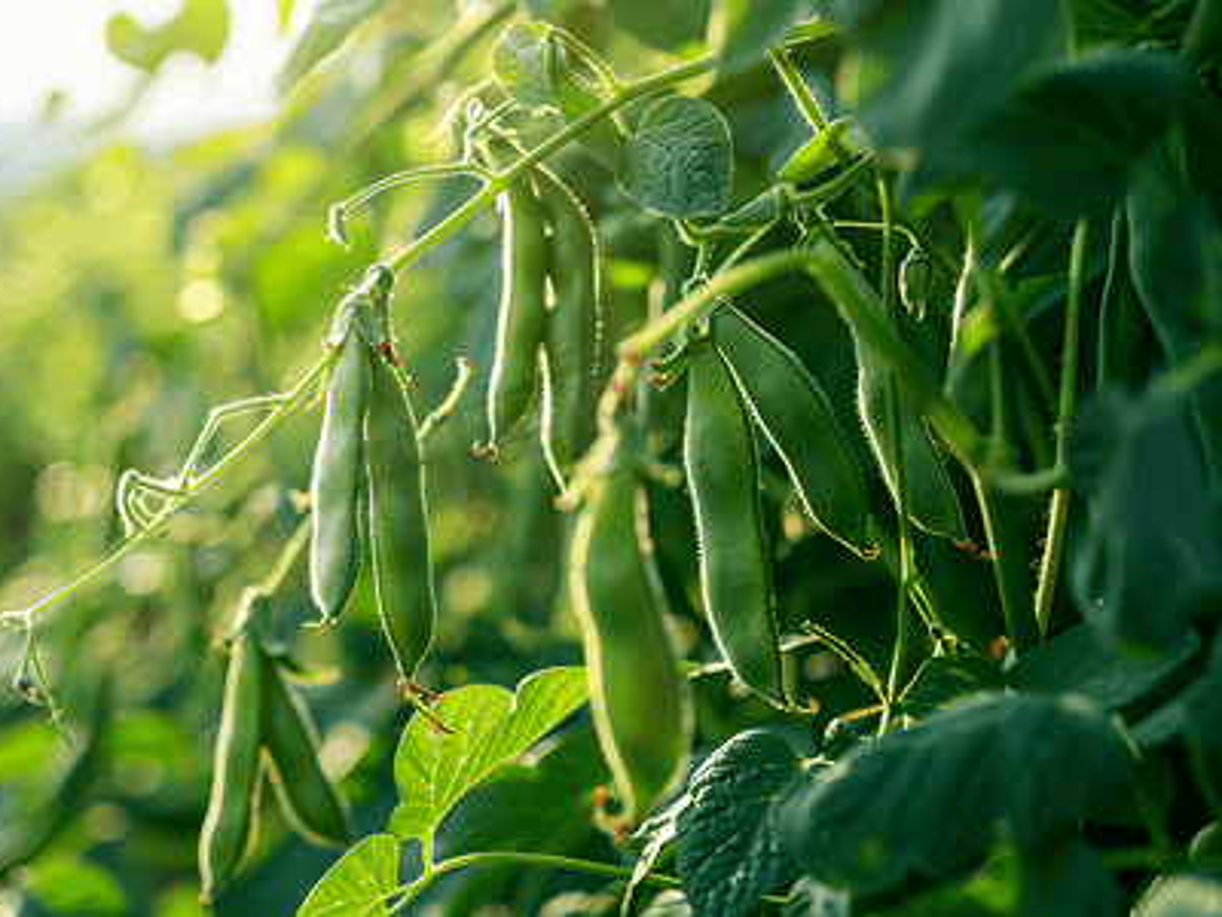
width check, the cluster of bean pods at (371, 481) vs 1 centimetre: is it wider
yes
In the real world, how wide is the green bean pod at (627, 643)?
1.9 centimetres
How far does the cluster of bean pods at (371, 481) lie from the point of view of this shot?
31.5 centimetres
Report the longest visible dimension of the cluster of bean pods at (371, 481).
9.6 centimetres
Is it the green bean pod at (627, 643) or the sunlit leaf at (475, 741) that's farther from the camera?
the sunlit leaf
